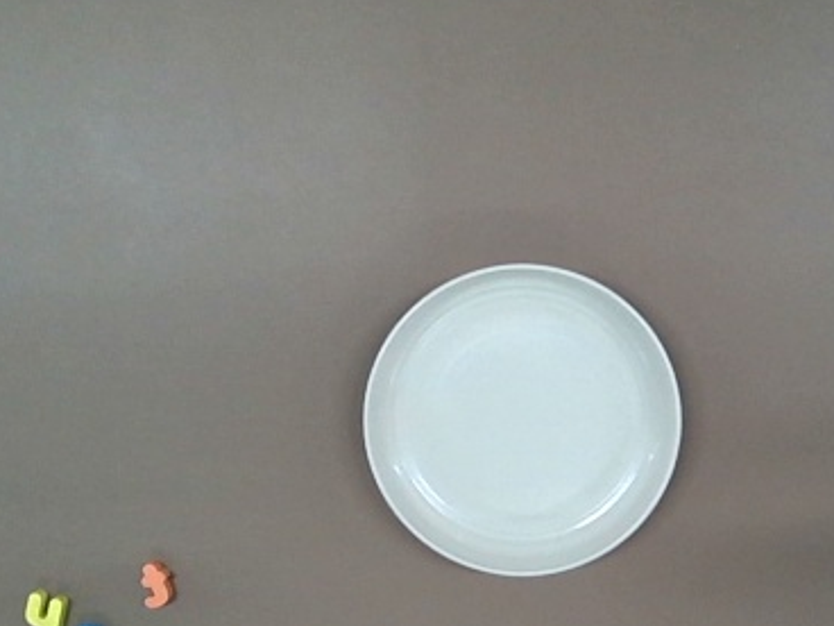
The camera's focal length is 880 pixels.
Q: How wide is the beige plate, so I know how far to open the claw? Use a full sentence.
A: The beige plate is approximately 201 mm in width.
